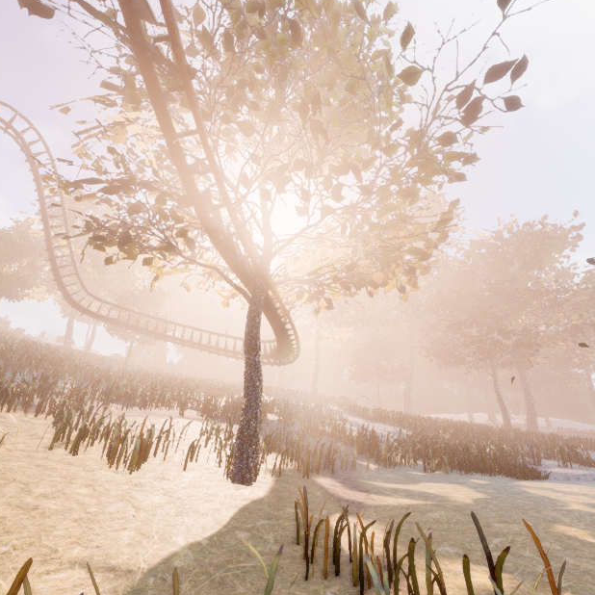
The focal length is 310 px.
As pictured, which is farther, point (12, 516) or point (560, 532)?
point (560, 532)

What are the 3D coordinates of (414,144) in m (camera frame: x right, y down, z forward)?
(3.93, -5.14, 10.37)

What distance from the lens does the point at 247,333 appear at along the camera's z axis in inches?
438

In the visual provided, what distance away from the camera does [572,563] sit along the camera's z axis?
564 centimetres

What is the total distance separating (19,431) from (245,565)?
9653 mm

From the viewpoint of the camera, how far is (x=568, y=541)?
6.59 metres

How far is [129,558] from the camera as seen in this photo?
4880mm

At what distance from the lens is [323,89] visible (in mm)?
12253

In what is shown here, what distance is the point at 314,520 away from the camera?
7.28 metres

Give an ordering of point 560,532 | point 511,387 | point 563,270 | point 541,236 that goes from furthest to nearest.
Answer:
point 511,387 > point 563,270 > point 541,236 > point 560,532

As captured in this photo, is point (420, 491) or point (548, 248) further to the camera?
point (548, 248)

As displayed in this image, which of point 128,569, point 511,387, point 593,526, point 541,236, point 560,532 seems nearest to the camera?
point 128,569

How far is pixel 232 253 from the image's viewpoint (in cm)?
1024

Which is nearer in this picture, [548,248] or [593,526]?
[593,526]

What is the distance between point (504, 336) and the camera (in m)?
40.0

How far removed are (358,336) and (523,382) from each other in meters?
29.2

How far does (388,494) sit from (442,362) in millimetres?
42592

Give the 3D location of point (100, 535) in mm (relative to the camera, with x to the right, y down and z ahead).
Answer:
(-3459, 4183, 5404)

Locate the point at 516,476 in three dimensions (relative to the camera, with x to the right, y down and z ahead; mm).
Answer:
(10070, 8211, 14324)

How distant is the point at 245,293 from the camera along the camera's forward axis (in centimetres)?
1180

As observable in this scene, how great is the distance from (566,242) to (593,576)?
2558 inches

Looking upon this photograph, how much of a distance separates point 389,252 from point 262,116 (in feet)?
24.6

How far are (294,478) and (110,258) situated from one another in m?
10.2
